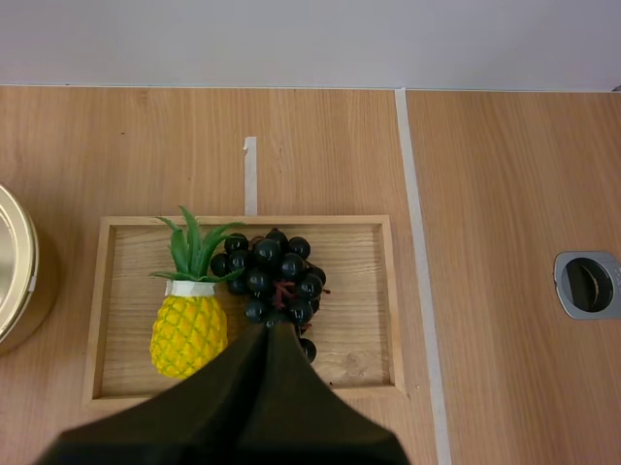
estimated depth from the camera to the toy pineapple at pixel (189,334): 274 millimetres
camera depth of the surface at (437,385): 342 millimetres
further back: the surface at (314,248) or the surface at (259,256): the surface at (314,248)
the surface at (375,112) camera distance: 406 millimetres
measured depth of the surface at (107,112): 383 millimetres
